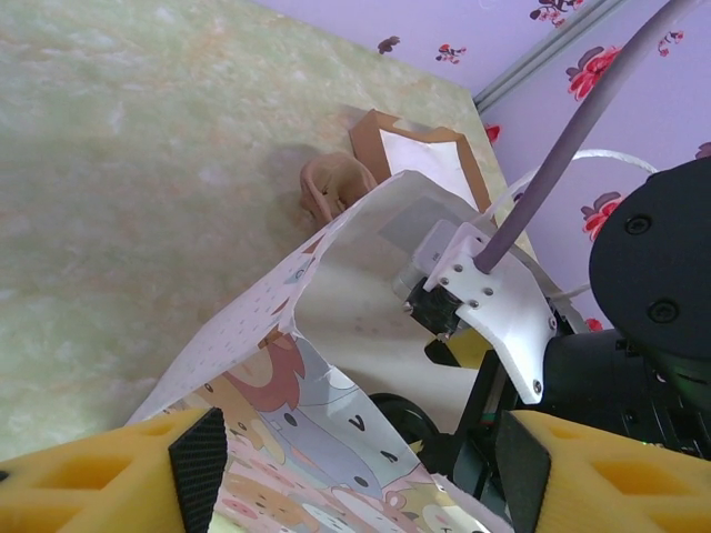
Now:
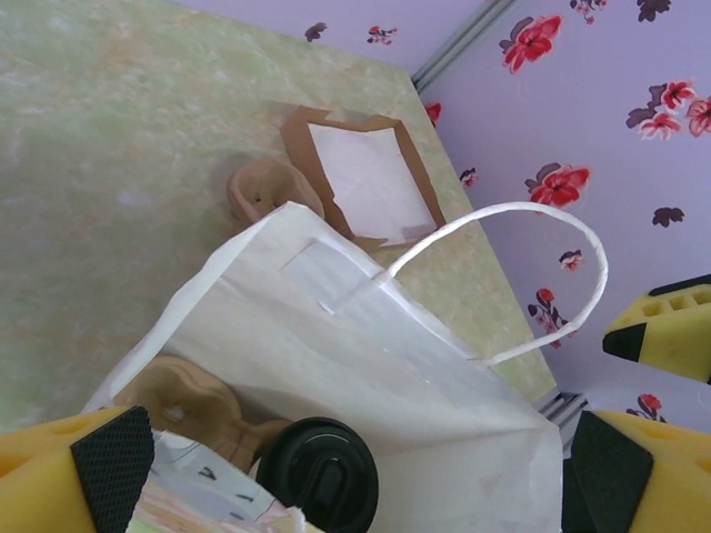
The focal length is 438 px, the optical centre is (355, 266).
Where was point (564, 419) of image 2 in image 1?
hidden
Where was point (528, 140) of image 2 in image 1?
[588, 167]
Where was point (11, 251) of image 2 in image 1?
[104, 210]
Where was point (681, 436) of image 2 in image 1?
on the gripper
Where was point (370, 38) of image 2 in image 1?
[439, 55]
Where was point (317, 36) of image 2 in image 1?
[389, 49]
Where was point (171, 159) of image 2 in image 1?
[249, 145]
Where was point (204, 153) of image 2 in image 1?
[279, 144]
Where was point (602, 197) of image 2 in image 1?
hidden
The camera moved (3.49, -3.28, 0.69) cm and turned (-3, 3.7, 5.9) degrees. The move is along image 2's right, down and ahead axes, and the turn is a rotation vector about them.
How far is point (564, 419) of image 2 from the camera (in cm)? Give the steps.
In image 1: hidden, so can't triangulate
Estimated depth ≈ 74.8 cm
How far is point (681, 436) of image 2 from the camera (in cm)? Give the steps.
In image 1: it moves with the camera, so can't triangulate
Estimated depth ≈ 7.5 cm
